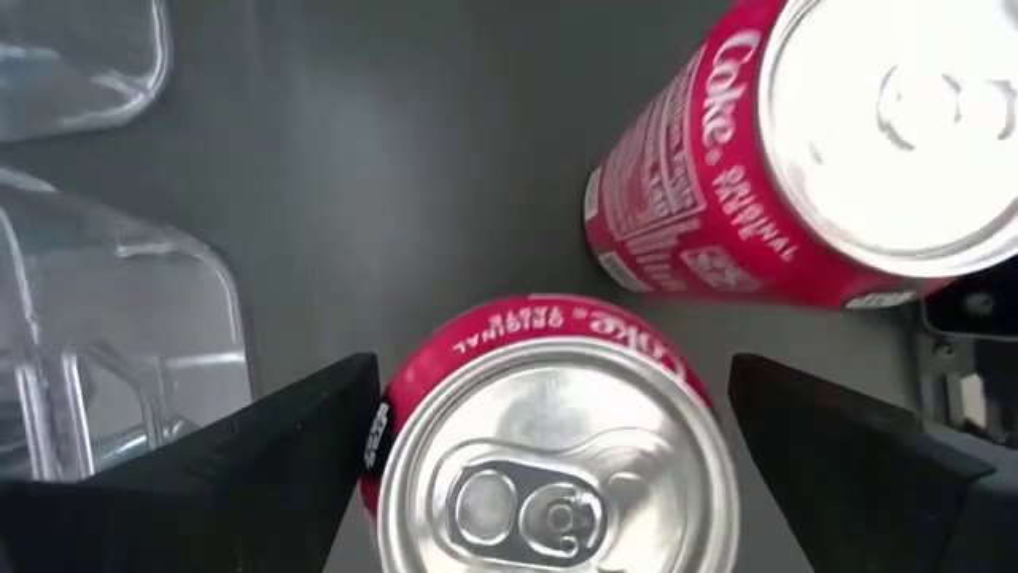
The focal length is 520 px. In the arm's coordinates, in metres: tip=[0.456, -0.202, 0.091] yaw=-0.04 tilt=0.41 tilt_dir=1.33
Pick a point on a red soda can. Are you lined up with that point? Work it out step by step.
Red soda can: at (541, 463)
Where the gripper would land: (561, 381)
Gap right in the picture ~ -0.011 m
Gap up in the picture ~ -0.005 m
Picture right, in the arm's axes = (cos(yaw), sin(yaw)) = (cos(-0.04), sin(-0.04)) = (0.999, -0.040)
Picture up, in the arm's axes = (-sin(yaw), cos(yaw)) = (0.040, 0.999)
Move = gap right * picture right + gap up * picture up = -0.011 * (0.999, -0.040) + (-0.005) * (0.040, 0.999) = (-0.011, -0.005) m
Target = tip + move = (0.456, -0.202) + (-0.011, -0.005) = (0.445, -0.207) m
Distance to move = sqrt((-0.011)**2 + (-0.005)**2) = 0.012 m
Lined up (within 0.02 m)? 0.012 < 0.02, so yes
